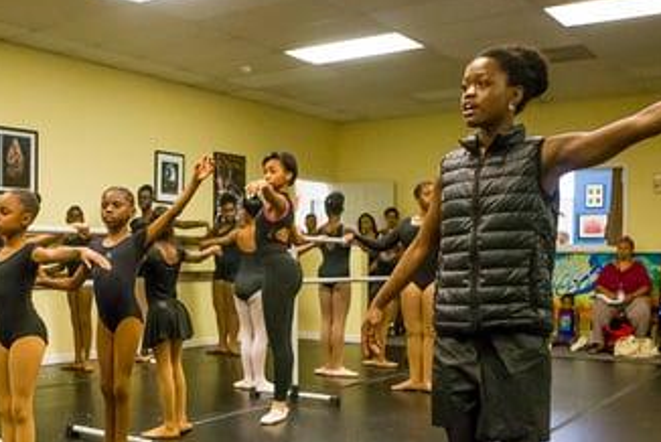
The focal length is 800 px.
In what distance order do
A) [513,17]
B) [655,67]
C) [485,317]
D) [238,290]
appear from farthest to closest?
[655,67] → [513,17] → [238,290] → [485,317]

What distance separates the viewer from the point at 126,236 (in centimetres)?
333

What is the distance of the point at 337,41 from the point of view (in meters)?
7.20

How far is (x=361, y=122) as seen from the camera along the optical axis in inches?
444

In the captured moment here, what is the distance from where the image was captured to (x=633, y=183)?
9.61 meters

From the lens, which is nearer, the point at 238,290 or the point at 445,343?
the point at 445,343

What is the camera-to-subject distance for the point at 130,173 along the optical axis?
313 inches

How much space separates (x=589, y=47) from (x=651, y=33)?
0.59 metres

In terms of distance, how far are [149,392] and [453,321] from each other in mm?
3725

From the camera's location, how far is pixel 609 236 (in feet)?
31.9

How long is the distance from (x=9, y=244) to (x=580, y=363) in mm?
5836

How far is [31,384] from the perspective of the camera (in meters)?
2.89

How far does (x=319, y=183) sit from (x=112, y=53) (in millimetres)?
4254

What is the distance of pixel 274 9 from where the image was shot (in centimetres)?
617

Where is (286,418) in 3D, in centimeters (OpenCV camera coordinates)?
(-25, 114, 454)

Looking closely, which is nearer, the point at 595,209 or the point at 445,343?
the point at 445,343

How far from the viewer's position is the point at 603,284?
892 cm

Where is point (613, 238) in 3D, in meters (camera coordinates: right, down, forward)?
(3.31, 0.22, 9.69)

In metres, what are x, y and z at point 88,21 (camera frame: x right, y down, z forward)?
(-1.91, -1.57, 6.31)

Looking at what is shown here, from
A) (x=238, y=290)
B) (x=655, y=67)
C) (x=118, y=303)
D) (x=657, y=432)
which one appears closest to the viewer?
(x=118, y=303)

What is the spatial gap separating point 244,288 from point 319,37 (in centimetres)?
275

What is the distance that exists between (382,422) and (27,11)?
159 inches

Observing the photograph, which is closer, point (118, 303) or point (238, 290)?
point (118, 303)
